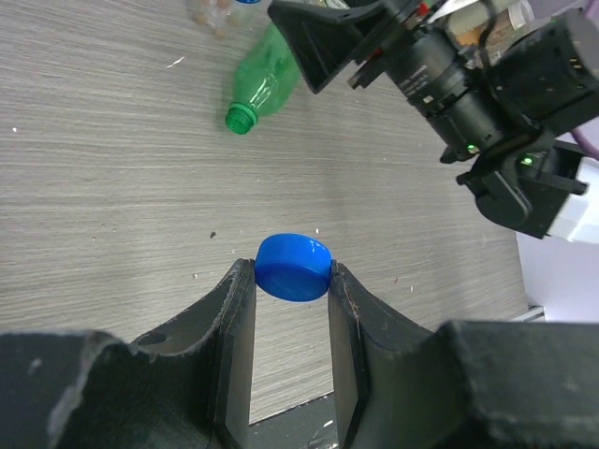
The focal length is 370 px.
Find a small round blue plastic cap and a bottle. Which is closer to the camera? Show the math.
Small round blue plastic cap: at (292, 267), depth ≈ 13.0 cm
Bottle: at (267, 77), depth ≈ 37.6 cm
Comparison: 13.0 < 37.6
Closer to the camera: small round blue plastic cap
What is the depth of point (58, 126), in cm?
30.5
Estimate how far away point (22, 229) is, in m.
0.281
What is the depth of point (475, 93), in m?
0.282
